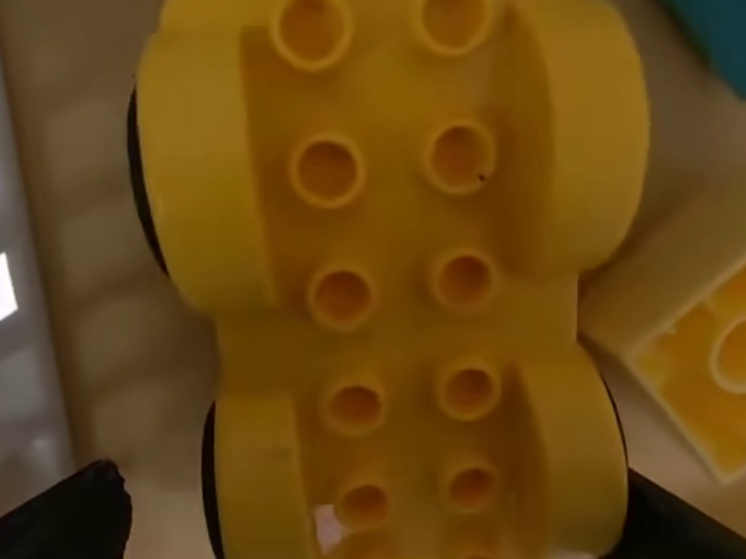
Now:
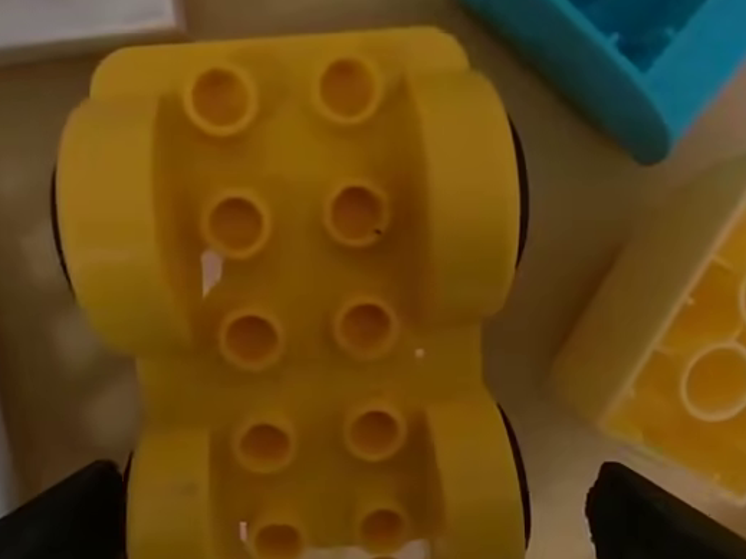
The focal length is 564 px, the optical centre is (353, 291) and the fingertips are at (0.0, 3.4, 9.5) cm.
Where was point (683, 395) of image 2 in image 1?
[713, 357]
